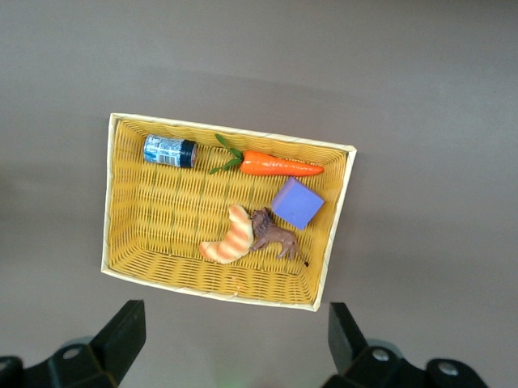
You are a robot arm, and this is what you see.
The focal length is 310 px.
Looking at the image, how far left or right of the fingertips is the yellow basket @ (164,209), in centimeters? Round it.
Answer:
16 centimeters to the left.
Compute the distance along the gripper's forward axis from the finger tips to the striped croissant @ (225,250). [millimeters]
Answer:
About 390 millimeters.
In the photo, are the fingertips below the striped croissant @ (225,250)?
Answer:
Yes.
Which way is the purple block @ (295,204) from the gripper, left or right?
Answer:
Right.
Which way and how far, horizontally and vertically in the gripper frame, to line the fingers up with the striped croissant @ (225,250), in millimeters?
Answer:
49 millimeters to the left; 86 millimeters down.
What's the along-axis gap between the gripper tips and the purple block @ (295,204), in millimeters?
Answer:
About 352 millimeters.
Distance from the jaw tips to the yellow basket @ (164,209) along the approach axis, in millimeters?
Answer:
About 418 millimeters.
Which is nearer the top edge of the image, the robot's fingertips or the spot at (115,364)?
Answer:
The robot's fingertips.
